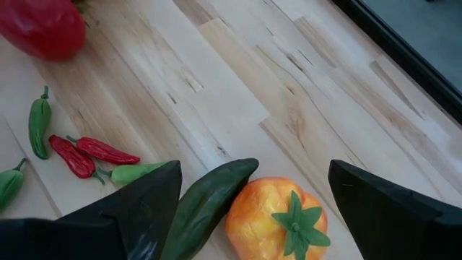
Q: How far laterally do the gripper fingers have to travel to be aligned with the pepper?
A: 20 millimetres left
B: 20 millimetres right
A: B: 20 millimetres right
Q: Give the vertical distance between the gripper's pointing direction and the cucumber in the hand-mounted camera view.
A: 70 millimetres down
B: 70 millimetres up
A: A: 70 millimetres down
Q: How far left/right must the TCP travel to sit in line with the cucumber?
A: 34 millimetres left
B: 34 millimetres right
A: A: 34 millimetres left
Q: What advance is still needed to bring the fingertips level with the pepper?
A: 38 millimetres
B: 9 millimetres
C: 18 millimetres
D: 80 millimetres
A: A: 38 millimetres
